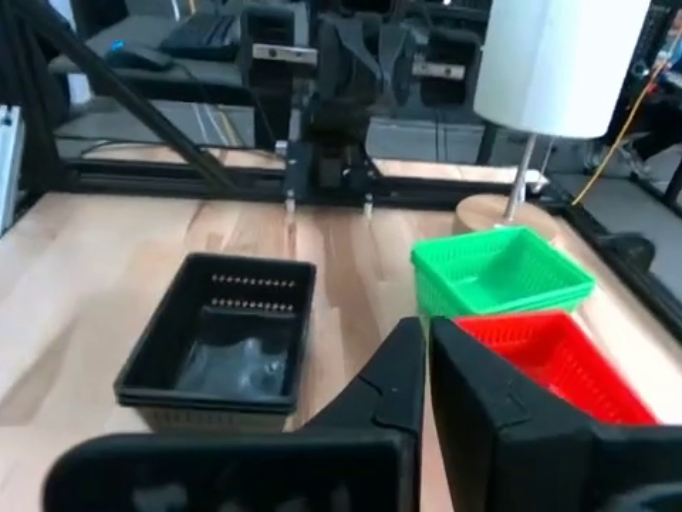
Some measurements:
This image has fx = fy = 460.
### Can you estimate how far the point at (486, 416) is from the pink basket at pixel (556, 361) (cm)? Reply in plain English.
Measured in 3D, the distance from the pink basket at pixel (556, 361) to the point at (486, 416) is 36.5 centimeters.

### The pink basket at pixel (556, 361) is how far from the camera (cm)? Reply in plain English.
Relative to the camera, the pink basket at pixel (556, 361) sits at a depth of 37.9 centimeters.

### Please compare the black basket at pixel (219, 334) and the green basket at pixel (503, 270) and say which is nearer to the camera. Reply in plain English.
Of the black basket at pixel (219, 334) and the green basket at pixel (503, 270), the one in front from the camera's view is the black basket.

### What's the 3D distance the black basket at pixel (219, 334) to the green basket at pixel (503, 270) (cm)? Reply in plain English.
The 3D distance between the black basket at pixel (219, 334) and the green basket at pixel (503, 270) comes to 31.1 centimeters.

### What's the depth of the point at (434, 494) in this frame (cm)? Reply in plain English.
In camera coordinates, the point at (434, 494) has a depth of 31.2 centimeters.

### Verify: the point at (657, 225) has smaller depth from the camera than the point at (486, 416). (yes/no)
No.

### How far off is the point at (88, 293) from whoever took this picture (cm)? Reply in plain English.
The point at (88, 293) is at a depth of 45.7 centimeters.

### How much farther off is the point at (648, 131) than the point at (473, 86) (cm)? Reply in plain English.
The point at (648, 131) sits deeper in the scene than the point at (473, 86), by 255.3 centimeters.

